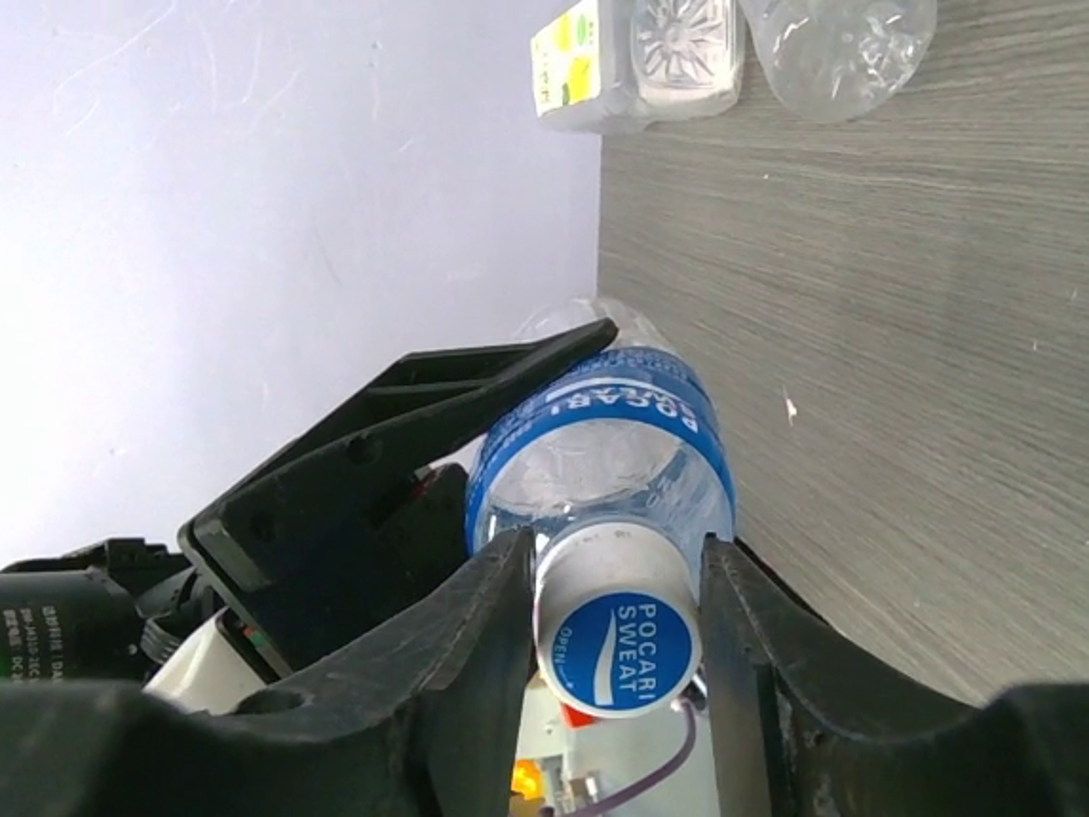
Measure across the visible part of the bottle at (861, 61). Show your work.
True size ≈ 5.8 cm
Edges: (761, 61), (918, 61)
Size in the image = 918 - 761 = 157 px
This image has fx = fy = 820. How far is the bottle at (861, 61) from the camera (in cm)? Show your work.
Distance = focal length * true size / size in the image = 820 * 5.8 / 157 = 30.3 cm
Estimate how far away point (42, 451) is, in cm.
67.8
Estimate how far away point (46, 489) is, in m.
0.690
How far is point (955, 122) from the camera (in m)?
0.315
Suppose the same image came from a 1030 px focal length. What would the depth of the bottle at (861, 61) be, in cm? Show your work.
Distance = focal length * true size / size in the image = 1030 * 5.8 / 157 = 38.1 cm
